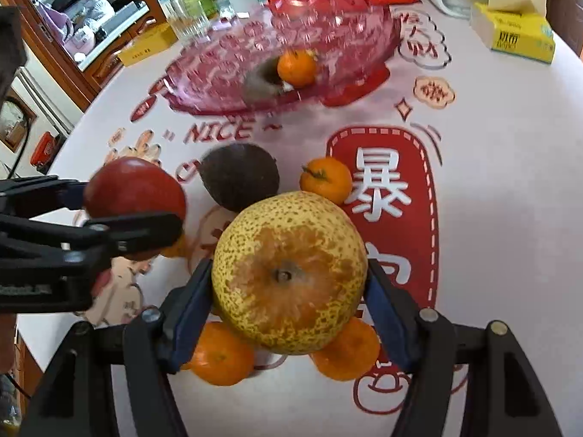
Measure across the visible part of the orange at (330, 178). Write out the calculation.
True size ≈ 3.8 cm
Edge pixels: (302, 167), (351, 187)
Apparent size = √((351 - 302)² + (187 - 167)²) = 53 px
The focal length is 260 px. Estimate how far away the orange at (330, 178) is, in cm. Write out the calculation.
Depth = focal length × true size / apparent size = 260 × 3.8 / 53 = 18.6 cm
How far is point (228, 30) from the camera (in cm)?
32.1
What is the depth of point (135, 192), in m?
0.12
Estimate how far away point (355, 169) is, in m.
0.22
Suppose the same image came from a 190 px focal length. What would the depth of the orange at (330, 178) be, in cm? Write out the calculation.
Depth = focal length × true size / apparent size = 190 × 3.8 / 53 = 13.6 cm
